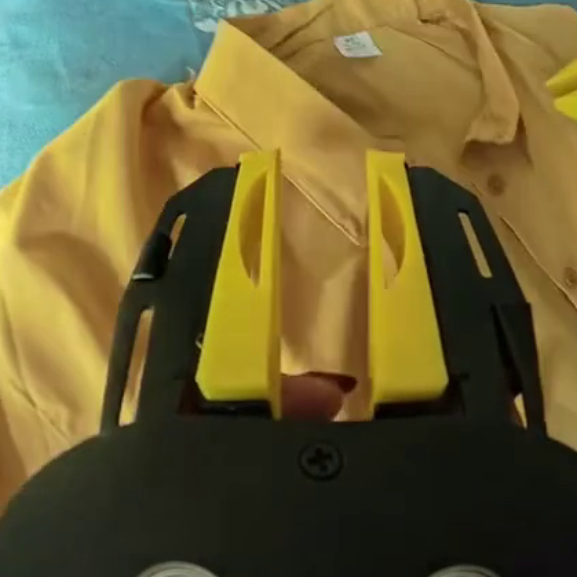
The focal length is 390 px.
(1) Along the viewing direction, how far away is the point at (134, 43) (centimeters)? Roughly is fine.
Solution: 23
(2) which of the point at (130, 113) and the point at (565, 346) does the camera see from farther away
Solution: point at (565, 346)
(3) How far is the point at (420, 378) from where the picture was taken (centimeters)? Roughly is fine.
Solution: 7
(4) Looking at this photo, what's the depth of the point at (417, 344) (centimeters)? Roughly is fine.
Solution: 7
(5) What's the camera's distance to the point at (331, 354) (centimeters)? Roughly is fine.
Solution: 21
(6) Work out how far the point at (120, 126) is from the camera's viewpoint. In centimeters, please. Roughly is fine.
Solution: 19
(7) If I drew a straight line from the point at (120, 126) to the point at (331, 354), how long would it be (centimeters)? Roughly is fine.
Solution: 17
